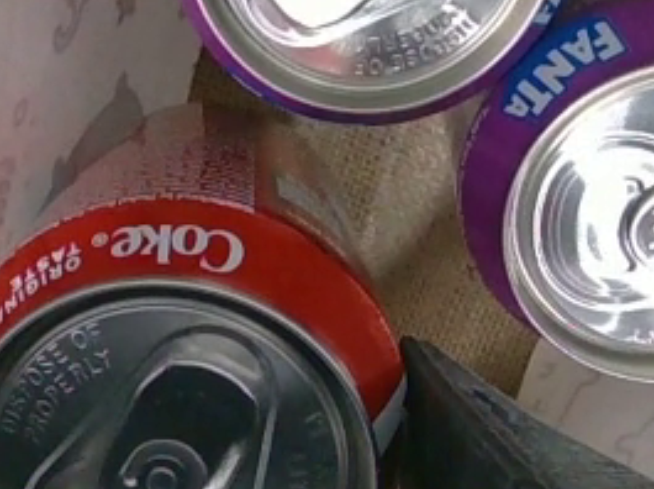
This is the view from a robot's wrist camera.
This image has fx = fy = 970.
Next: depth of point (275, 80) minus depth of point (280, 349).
around 1.3 inches
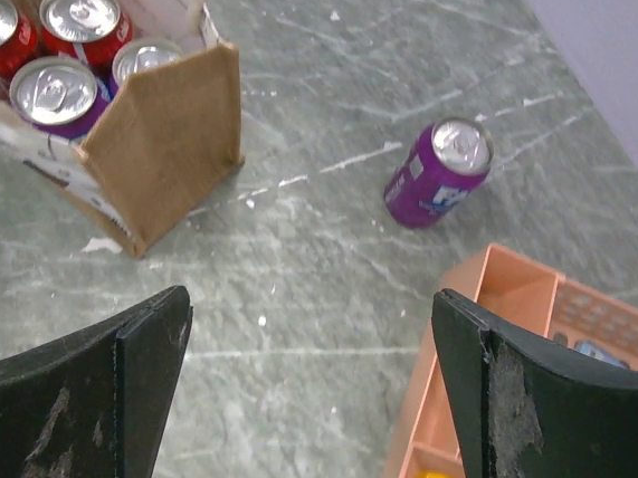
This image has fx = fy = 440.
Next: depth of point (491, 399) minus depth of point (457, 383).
around -0.9 inches
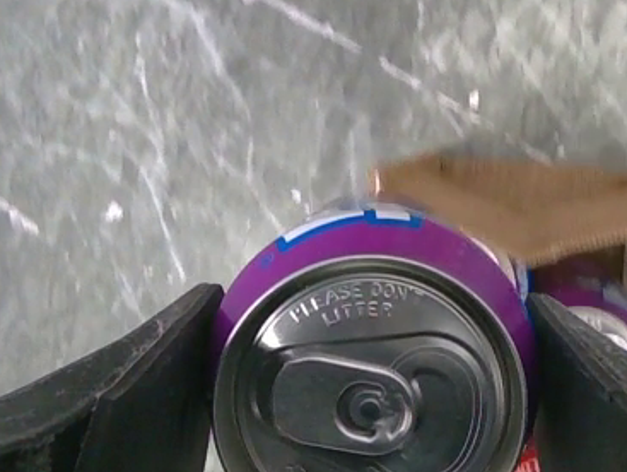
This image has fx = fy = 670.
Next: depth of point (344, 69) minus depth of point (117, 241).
around -2.7 inches
